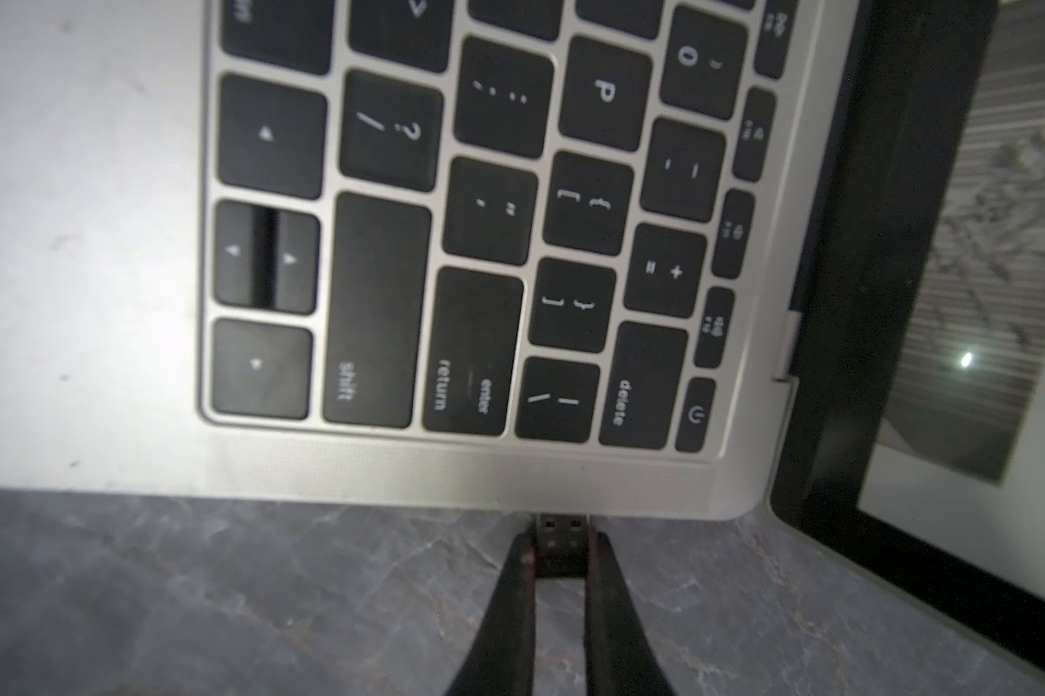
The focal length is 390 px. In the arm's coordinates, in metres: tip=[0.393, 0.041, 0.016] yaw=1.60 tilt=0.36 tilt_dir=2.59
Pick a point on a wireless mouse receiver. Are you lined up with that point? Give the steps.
Wireless mouse receiver: pixel (562, 534)
Going straight down, the gripper lands at: (555, 560)
Offset right in the picture ≈ 0.001 m
Offset up in the picture ≈ 0.007 m
Picture right, in the arm's axes = (cos(yaw), sin(yaw)) = (cos(1.60), sin(1.60)) = (-0.029, 1.000)
Picture up, in the arm's axes = (-sin(yaw), cos(yaw)) = (-1.000, -0.029)
Move = offset right * picture right + offset up * picture up = 0.001 * (-0.029, 1.000) + 0.007 * (-1.000, -0.029) = (-0.007, 0.001) m
Goal = tip + move = (0.393, 0.041) + (-0.007, 0.001) = (0.386, 0.042) m
Distance to move = sqrt((-0.007)^2 + 0.001^2) = 0.007 m
Lined up (within 0.02 m)? 0.007 < 0.02, so yes
